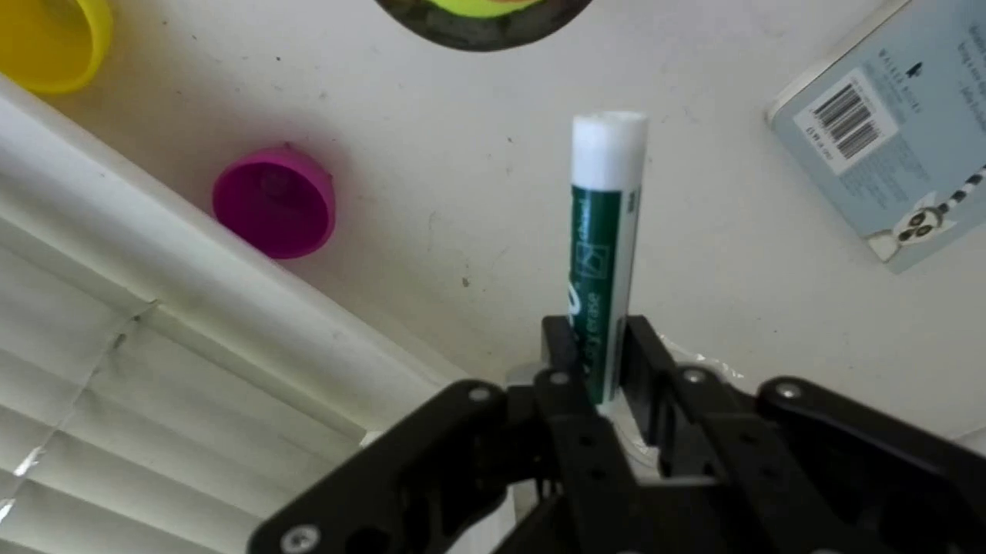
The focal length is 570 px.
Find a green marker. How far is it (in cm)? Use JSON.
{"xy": [596, 269], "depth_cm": 14.7}
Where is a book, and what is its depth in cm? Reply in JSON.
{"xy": [846, 146], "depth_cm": 31.0}
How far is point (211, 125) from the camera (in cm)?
29.5
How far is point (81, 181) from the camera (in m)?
0.232
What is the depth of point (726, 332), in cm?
40.7
